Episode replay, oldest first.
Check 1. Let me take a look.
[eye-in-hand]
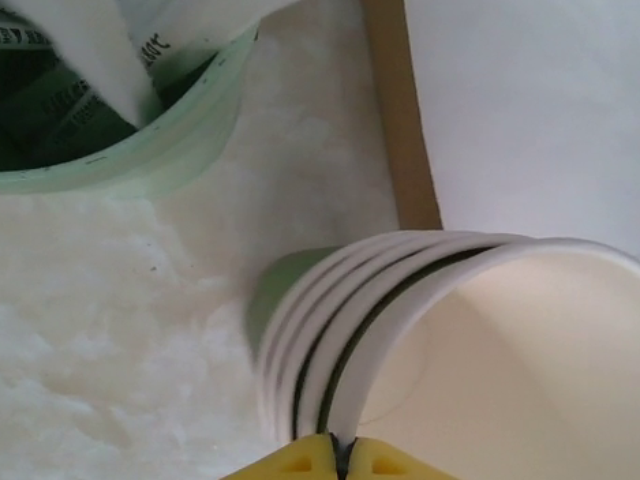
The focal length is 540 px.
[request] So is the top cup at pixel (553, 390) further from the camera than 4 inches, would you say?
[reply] Yes
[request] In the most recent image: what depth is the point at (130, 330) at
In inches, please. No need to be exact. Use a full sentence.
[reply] The distance between the lens and the point at (130, 330) is 10 inches.
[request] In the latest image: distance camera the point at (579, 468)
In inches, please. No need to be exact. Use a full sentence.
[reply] Measured from the camera, the point at (579, 468) is 5 inches away.
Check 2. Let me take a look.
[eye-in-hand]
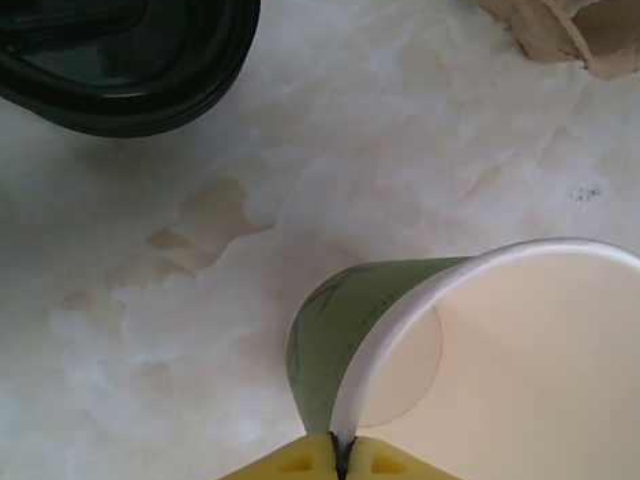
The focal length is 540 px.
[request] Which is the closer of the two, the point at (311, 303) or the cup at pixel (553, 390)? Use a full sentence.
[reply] Looking at the point at (311, 303) and the cup at pixel (553, 390), the camera sits closer to the cup at pixel (553, 390).
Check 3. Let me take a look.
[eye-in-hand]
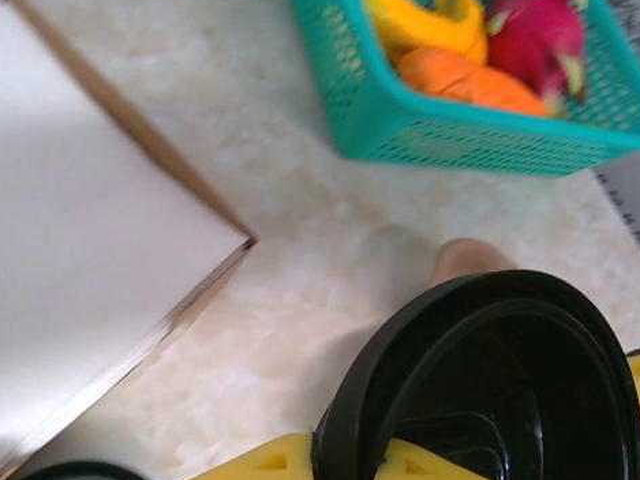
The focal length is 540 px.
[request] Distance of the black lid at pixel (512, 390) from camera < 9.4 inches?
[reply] Yes
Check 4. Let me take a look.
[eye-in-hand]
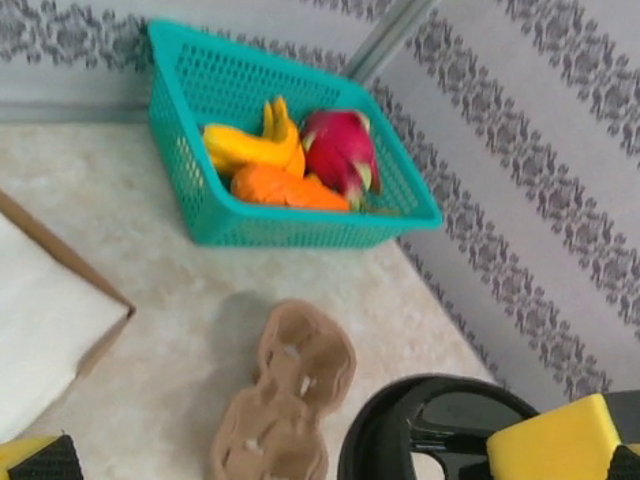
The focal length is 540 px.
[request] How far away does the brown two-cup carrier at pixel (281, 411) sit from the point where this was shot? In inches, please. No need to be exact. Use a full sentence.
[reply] In this image, the depth of the brown two-cup carrier at pixel (281, 411) is roughly 18 inches.
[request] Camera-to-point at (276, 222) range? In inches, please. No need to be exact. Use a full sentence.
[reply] The camera is separated from the point at (276, 222) by 22 inches.
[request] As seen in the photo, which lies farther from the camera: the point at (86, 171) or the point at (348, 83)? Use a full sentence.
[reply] Between the point at (348, 83) and the point at (86, 171), the one that lies farther from the camera is the point at (348, 83).
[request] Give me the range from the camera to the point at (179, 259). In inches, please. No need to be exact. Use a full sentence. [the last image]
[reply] The z-distance from the camera to the point at (179, 259) is 21 inches.
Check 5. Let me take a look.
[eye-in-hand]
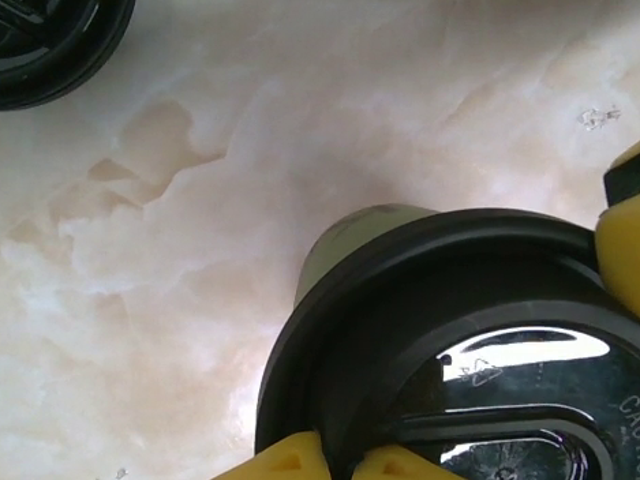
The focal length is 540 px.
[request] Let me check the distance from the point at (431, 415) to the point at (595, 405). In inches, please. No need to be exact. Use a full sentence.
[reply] Going straight from the point at (431, 415) to the point at (595, 405) covers 1 inch.
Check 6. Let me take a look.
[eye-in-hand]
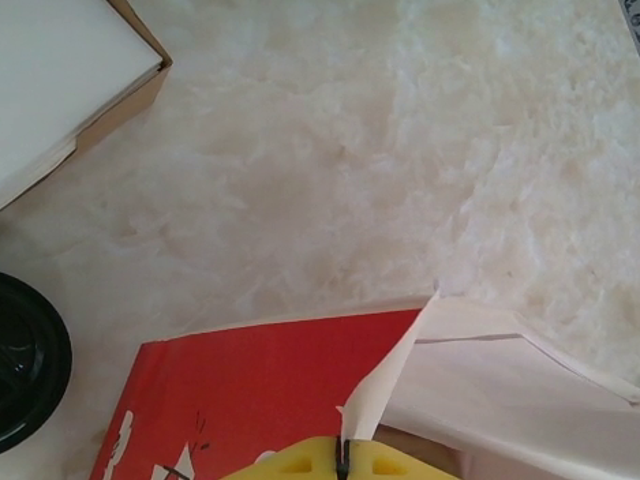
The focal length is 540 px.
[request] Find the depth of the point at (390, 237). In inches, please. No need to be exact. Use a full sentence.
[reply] Relative to the camera, the point at (390, 237) sits at a depth of 16 inches.
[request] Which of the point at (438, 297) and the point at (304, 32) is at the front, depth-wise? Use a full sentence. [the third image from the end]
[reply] When the point at (438, 297) and the point at (304, 32) are compared by distance to the camera, the closer is the point at (304, 32).
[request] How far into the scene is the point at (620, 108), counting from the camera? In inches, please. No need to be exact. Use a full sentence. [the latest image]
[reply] The distance between the camera and the point at (620, 108) comes out to 21 inches.
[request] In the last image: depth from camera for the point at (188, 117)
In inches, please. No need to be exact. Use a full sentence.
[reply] The estimated depth of the point at (188, 117) from the camera is 13 inches.
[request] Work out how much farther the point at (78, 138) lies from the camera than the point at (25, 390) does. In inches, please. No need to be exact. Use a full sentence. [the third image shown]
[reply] Taking the point at (25, 390) as the reference, the point at (78, 138) is farther away by 3 inches.
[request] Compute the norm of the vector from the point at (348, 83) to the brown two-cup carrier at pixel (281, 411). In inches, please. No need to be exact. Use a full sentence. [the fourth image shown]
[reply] The 3D distance between the point at (348, 83) and the brown two-cup carrier at pixel (281, 411) comes to 20 inches.
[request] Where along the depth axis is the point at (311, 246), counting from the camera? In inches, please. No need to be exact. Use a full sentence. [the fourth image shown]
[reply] In camera coordinates, the point at (311, 246) has a depth of 27 inches.
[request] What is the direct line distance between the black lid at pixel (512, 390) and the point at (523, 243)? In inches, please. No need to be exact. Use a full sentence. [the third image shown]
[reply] The distance of the black lid at pixel (512, 390) from the point at (523, 243) is about 15 inches.
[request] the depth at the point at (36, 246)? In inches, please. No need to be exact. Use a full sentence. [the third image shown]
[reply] The point at (36, 246) lies at roughly 10 inches from the camera.
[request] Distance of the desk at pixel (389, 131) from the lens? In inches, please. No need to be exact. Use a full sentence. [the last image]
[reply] The z-distance from the camera to the desk at pixel (389, 131) is 16 inches.
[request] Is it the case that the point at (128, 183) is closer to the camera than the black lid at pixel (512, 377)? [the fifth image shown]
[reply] No
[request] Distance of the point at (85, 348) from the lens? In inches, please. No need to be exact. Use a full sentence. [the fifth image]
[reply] The z-distance from the camera to the point at (85, 348) is 8 inches.
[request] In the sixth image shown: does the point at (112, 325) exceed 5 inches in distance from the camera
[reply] Yes
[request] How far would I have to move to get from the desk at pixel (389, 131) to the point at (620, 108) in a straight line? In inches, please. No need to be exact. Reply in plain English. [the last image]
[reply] Straight-line distance, the desk at pixel (389, 131) to the point at (620, 108): 11 inches.
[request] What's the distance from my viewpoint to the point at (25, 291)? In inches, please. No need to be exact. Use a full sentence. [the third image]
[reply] Along the camera's viewing axis, the point at (25, 291) is 9 inches out.
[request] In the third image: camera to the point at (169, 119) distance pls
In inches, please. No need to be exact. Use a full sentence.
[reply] The camera is separated from the point at (169, 119) by 15 inches.
